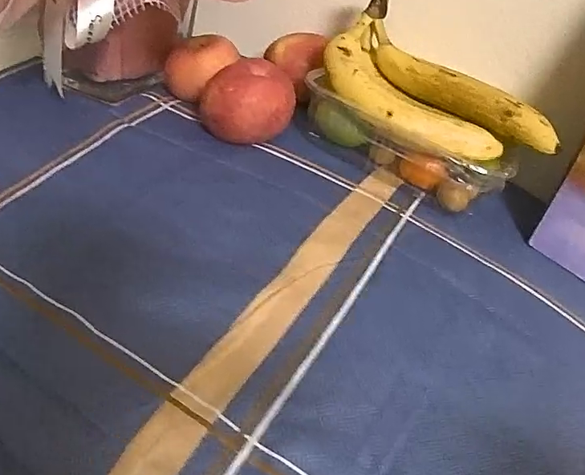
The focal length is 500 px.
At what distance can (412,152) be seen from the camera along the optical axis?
393 millimetres

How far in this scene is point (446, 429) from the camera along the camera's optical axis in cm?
24.0

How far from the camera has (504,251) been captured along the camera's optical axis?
37.4 centimetres

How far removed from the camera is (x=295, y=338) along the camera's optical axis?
26.4 cm

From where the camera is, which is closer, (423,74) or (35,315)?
(35,315)

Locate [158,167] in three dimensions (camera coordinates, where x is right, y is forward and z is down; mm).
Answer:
(-99, 359, -56)

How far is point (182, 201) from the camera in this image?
333 mm

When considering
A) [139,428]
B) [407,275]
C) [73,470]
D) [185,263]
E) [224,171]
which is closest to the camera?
[73,470]

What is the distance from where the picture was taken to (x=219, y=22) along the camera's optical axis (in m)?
0.517

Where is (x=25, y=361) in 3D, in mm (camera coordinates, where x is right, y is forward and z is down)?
(-136, 218, 57)

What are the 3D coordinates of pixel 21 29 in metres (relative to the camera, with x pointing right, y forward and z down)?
(-0.300, 0.467, -0.256)

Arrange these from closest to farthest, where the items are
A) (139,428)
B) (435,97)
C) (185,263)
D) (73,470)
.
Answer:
1. (73,470)
2. (139,428)
3. (185,263)
4. (435,97)

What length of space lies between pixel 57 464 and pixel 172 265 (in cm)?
13.5

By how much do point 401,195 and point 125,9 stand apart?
26.0 centimetres

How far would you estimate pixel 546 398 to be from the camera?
0.269 meters

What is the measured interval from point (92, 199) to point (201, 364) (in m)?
0.150

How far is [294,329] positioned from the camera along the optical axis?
0.268 meters

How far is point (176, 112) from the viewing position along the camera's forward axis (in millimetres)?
428

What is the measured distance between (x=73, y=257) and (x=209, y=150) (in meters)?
0.151

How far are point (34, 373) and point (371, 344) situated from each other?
0.601 ft

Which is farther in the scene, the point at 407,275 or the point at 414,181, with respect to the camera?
the point at 414,181

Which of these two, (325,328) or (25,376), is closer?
(25,376)

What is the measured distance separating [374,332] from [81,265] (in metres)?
0.177
